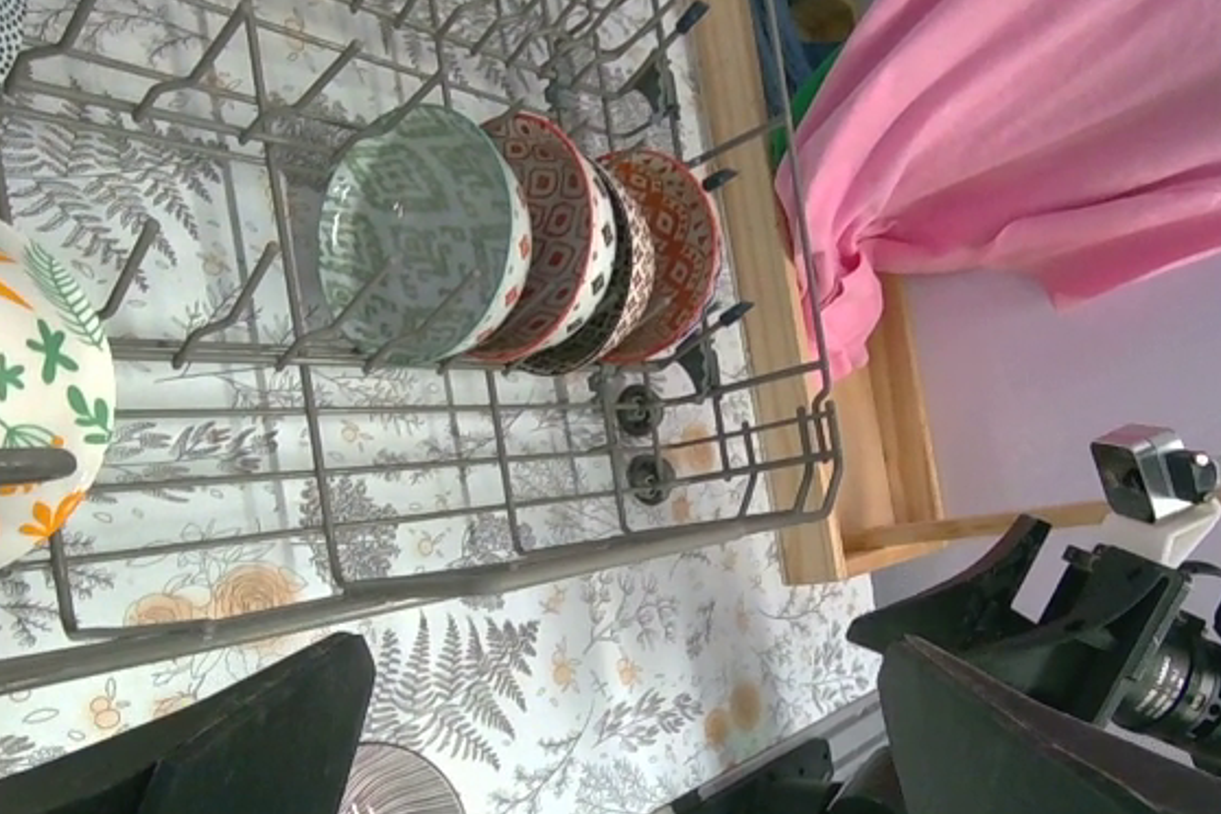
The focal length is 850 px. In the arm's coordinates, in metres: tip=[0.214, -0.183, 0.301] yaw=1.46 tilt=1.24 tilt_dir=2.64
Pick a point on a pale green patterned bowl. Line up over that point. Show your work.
Pale green patterned bowl: pixel (425, 206)
Where the gripper would land: (94, 661)
Gap right in the picture ≈ 0.092 m
Gap up in the picture ≈ 0.210 m
Picture right, in the arm's axes = (cos(yaw), sin(yaw)) = (cos(1.46), sin(1.46)) = (0.111, 0.994)
Picture up, in the arm's axes = (-sin(yaw), cos(yaw)) = (-0.994, 0.111)
Move = gap right × picture right + gap up × picture up = 0.092 × (0.111, 0.994) + 0.210 × (-0.994, 0.111) = (-0.199, 0.115) m
Target = tip + move = (0.214, -0.183) + (-0.199, 0.115) = (0.015, -0.068) m
Length of the move = √((-0.199)² + 0.115²) = 0.230 m
Lined up already (within 0.02 m)? 0.230 ≥ 0.02, so no
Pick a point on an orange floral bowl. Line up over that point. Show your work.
Orange floral bowl: pixel (27, 381)
Where the gripper would land: (94, 661)
Gap right in the picture ≈ -0.058 m
Gap up in the picture ≈ 0.074 m
Picture right, in the arm's axes = (cos(yaw), sin(yaw)) = (cos(1.46), sin(1.46)) = (0.111, 0.994)
Picture up, in the arm's axes = (-sin(yaw), cos(yaw)) = (-0.994, 0.111)
Move = gap right × picture right + gap up × picture up = -0.058 × (0.111, 0.994) + 0.074 × (-0.994, 0.111) = (-0.080, -0.049) m
Target = tip + move = (0.214, -0.183) + (-0.080, -0.049) = (0.134, -0.232) m
Length of the move = √((-0.080)² + (-0.049)²) = 0.094 m
Lined up already (within 0.02 m)? 0.094 ≥ 0.02, so no
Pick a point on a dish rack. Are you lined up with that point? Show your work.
Dish rack: pixel (167, 130)
Where the gripper would land: (94, 661)
Gap right in the picture ≈ 0.004 m
Gap up in the picture ≈ 0.244 m
Picture right, in the arm's axes = (cos(yaw), sin(yaw)) = (cos(1.46), sin(1.46)) = (0.111, 0.994)
Picture up, in the arm's axes = (-sin(yaw), cos(yaw)) = (-0.994, 0.111)
Move = gap right × picture right + gap up × picture up = 0.004 × (0.111, 0.994) + 0.244 × (-0.994, 0.111) = (-0.242, 0.031) m
Target = tip + move = (0.214, -0.183) + (-0.242, 0.031) = (-0.028, -0.152) m
Length of the move = √((-0.242)² + 0.031²) = 0.244 m
Lined up (within 0.02 m)? 0.244 ≥ 0.02, so no
